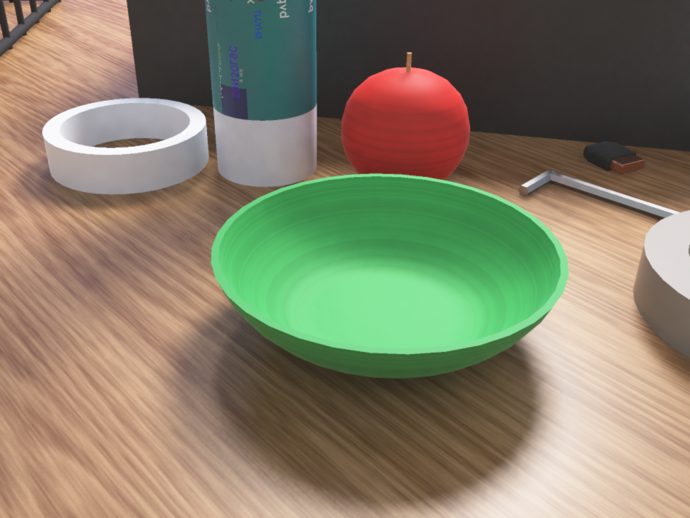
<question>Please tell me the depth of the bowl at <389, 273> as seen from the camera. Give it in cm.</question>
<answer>35.1 centimeters</answer>
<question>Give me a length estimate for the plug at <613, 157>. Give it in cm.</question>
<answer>3.5 centimeters</answer>
